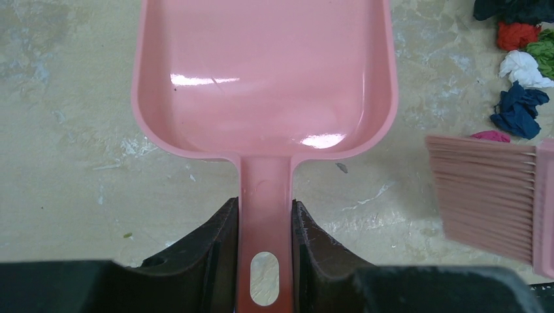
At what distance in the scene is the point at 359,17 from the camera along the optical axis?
0.552 feet

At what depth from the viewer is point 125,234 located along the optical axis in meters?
0.27

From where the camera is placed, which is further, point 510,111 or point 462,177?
point 510,111

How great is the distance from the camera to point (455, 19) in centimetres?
28.7

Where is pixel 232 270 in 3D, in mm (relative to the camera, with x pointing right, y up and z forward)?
(-20, -45, 113)

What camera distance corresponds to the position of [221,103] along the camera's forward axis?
0.569 feet

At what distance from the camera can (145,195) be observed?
0.880 ft

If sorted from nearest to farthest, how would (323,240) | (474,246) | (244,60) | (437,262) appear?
1. (323,240)
2. (244,60)
3. (474,246)
4. (437,262)

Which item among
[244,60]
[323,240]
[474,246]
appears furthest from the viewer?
[474,246]

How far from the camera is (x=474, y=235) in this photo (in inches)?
8.40

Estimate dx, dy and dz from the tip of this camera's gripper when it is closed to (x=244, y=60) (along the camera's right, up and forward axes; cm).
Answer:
(-1.5, 8.4, 2.2)

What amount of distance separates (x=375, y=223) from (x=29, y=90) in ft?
1.17

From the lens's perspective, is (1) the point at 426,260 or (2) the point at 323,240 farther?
(1) the point at 426,260

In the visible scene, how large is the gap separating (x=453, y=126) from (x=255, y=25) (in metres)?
0.23

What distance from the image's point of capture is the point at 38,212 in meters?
0.26

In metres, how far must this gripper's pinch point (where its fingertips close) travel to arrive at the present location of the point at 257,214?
0.02

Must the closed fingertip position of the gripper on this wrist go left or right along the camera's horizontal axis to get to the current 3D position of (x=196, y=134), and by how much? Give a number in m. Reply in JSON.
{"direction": "left", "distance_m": 0.045}

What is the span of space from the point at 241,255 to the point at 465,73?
0.30 m

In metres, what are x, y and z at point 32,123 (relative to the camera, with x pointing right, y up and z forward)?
(-0.235, 0.033, 0.261)

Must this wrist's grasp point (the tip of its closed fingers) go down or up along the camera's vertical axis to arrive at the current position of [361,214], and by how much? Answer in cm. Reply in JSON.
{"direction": "down", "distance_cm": 3.1}

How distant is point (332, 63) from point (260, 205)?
9.8cm

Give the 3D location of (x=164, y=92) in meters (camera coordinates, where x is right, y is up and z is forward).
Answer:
(-0.071, 0.040, 0.168)

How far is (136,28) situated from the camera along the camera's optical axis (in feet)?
0.88

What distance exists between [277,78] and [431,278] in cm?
15.3

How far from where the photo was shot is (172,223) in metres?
0.27

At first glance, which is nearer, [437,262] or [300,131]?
[300,131]

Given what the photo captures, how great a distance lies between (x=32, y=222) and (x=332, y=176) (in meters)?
0.29
